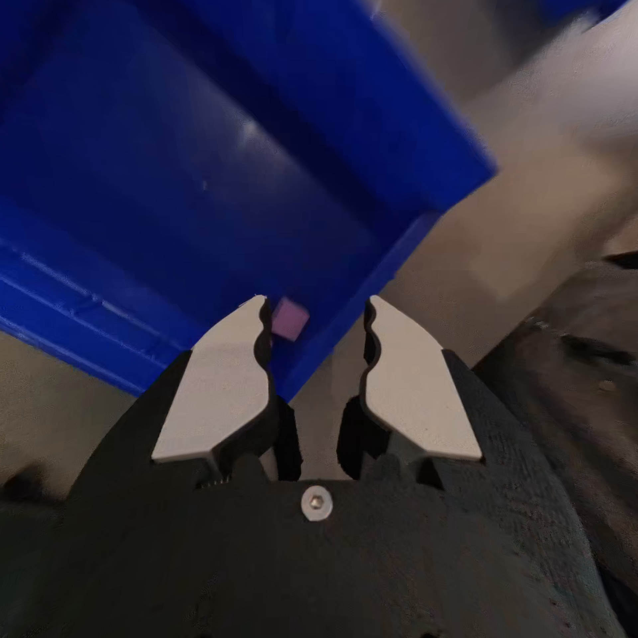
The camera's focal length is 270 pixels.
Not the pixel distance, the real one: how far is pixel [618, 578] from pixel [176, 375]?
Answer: 0.388 m
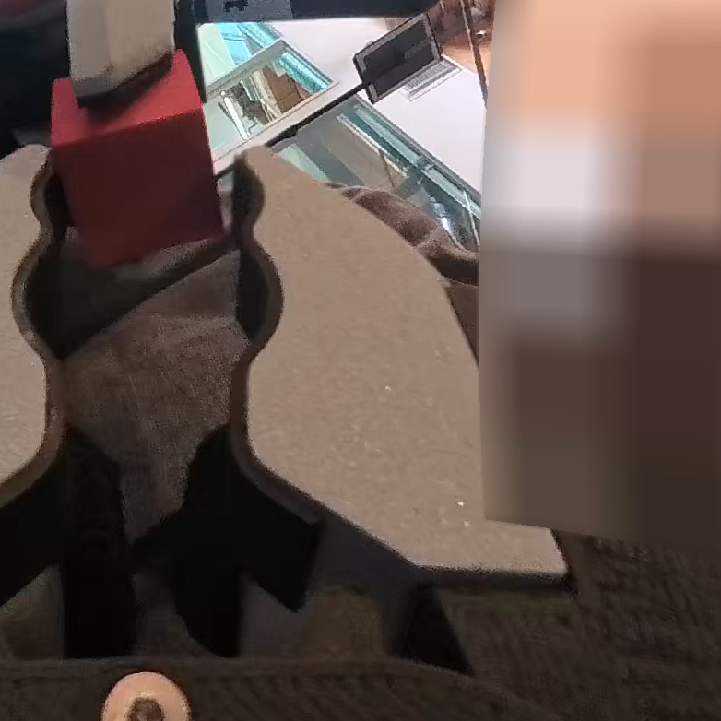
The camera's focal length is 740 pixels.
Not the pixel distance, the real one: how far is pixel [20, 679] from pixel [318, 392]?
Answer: 0.040 m
